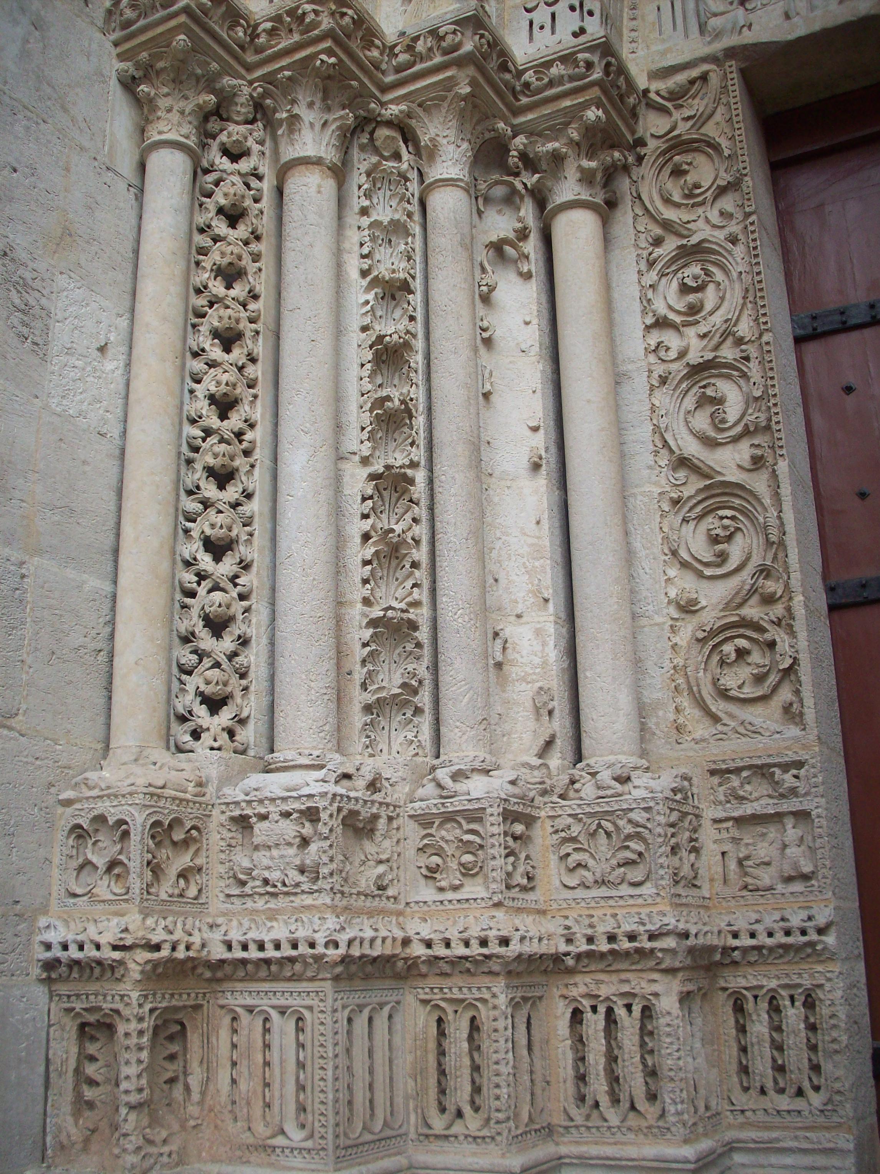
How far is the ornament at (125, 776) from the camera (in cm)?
322.9
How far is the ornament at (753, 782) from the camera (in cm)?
358.3
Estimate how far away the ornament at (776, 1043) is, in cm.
335.9
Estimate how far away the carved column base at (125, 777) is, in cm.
322.9
